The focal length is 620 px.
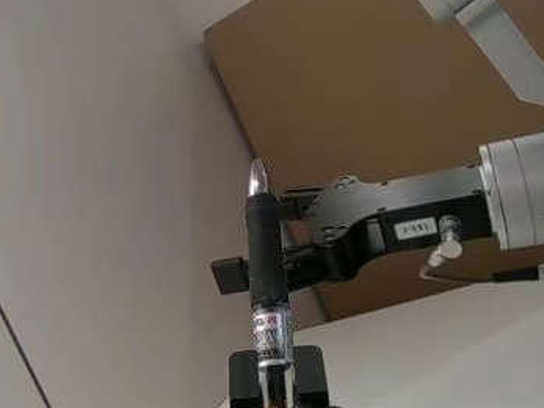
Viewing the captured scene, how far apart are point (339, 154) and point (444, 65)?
20.8 centimetres

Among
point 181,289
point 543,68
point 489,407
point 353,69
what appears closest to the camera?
point 543,68

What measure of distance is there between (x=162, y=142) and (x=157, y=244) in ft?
0.504

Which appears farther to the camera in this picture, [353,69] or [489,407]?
[353,69]

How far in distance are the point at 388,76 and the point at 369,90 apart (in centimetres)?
3.5

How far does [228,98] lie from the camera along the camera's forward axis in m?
1.061

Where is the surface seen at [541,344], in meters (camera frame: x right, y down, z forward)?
(0.299, 0.155, 0.704)

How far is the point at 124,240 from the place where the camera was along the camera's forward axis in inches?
30.66

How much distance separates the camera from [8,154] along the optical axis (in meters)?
0.665

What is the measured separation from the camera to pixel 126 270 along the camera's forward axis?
76.6 cm

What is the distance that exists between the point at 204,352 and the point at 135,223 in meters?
0.200

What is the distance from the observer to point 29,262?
2.150ft

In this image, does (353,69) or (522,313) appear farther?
(353,69)

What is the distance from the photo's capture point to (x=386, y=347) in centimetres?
83.3

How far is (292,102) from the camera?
98.2cm

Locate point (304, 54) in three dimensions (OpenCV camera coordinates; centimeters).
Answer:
(5.1, -23.4, 95.2)

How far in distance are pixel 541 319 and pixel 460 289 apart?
0.204m

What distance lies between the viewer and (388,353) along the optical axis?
0.809m

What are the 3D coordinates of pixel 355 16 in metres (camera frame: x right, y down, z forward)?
(0.123, -0.278, 0.904)

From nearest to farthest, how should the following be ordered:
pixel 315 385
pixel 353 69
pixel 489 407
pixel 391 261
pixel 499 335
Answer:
1. pixel 315 385
2. pixel 489 407
3. pixel 499 335
4. pixel 353 69
5. pixel 391 261

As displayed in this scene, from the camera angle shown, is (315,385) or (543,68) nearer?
(315,385)

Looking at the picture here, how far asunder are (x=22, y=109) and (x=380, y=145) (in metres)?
0.513

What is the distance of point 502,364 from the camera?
69.0cm
